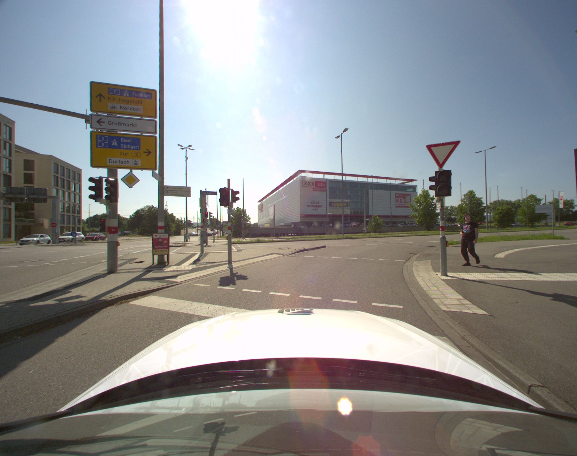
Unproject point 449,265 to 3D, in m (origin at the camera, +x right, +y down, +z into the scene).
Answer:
(5.53, 1.34, 7.62)

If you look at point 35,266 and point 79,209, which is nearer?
point 35,266

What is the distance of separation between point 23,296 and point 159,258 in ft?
18.5

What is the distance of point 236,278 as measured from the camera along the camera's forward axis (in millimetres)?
6363

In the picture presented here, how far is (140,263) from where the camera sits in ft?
29.4

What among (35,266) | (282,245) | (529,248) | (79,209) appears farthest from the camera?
(79,209)

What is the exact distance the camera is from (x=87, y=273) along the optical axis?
23.7ft

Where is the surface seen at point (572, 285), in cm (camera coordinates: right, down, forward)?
(604, 125, 465)

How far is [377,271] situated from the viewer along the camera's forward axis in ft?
23.3

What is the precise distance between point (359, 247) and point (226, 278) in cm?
1003

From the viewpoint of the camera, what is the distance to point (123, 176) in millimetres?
7336

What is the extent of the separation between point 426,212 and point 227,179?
179 feet

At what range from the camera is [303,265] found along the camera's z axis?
8.47 meters

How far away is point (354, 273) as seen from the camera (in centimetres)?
694

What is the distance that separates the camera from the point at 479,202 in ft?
185

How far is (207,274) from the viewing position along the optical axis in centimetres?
692

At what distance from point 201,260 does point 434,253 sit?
10.9 meters

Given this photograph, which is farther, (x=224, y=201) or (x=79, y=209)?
(x=79, y=209)

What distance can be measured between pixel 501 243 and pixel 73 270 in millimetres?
20856

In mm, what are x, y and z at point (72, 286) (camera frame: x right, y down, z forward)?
(-5708, 1520, 5593)

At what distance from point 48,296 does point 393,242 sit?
18549mm

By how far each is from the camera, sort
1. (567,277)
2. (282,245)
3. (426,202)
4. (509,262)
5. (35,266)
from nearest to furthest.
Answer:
(567,277), (509,262), (35,266), (282,245), (426,202)

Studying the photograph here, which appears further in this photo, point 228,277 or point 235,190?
point 235,190
